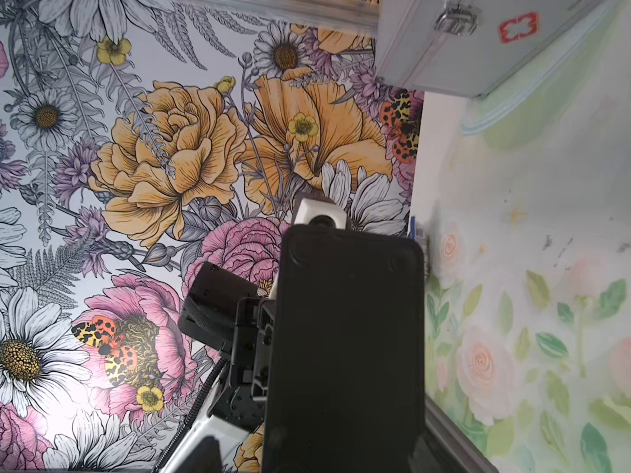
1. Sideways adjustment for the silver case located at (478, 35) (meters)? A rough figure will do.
Right: 0.17 m
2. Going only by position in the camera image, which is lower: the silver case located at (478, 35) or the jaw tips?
The jaw tips
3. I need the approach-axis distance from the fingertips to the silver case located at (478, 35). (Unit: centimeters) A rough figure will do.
33 cm
